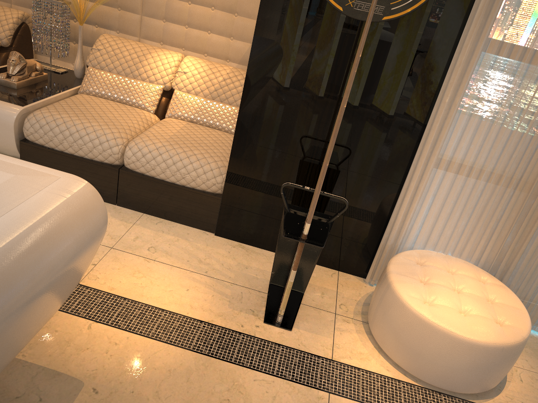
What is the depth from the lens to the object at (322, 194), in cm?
228.5
